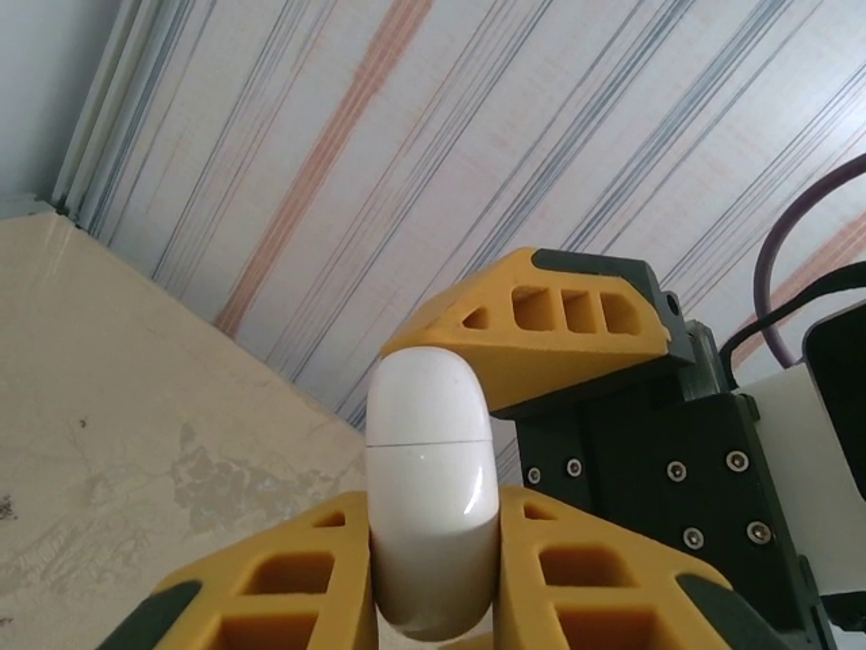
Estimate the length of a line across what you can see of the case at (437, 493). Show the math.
Real size ≈ 1.9 cm
Edges: (368, 497), (497, 490)
Apparent size = √((497 − 368)² + (497 − 490)²) = 129 px
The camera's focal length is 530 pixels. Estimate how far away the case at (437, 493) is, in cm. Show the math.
Depth = focal length × real size / apparent size = 530 × 1.9 / 129 = 7.8 cm
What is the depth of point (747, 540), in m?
0.119
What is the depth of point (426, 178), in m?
0.614
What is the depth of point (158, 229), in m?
0.695
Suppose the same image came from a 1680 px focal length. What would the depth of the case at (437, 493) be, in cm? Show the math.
Depth = focal length × real size / apparent size = 1680 × 1.9 / 129 = 24.7 cm
